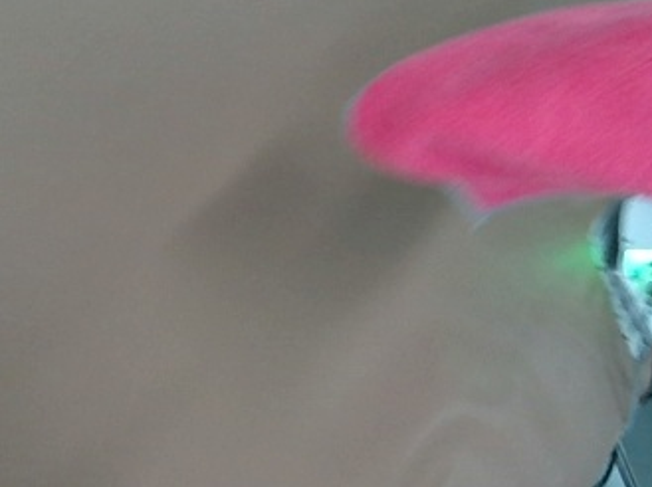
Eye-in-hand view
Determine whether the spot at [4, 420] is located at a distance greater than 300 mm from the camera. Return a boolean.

true

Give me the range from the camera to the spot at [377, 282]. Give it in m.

Depth: 0.66 m.

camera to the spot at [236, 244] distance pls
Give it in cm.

The depth is 56 cm.

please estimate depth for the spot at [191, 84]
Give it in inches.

It's roughly 21 in from the lens.

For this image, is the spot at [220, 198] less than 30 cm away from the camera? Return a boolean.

false

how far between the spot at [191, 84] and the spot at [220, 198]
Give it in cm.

Around 8 cm, point to point.

